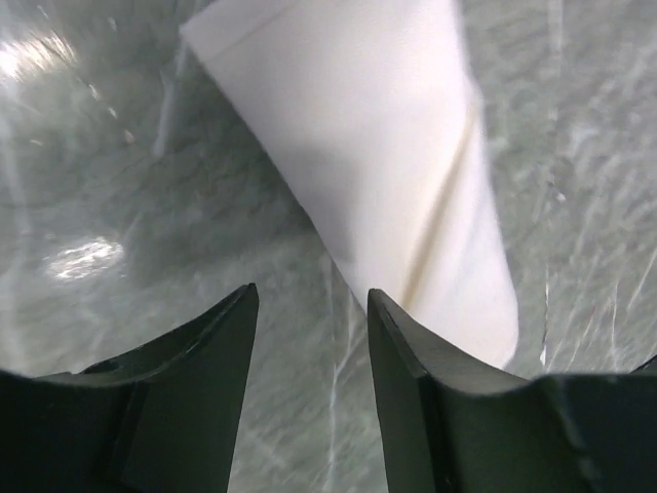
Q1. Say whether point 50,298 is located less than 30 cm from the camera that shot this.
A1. Yes

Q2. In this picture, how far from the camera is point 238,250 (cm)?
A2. Around 17.3 cm

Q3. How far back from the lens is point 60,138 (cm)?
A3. Around 13.0 cm

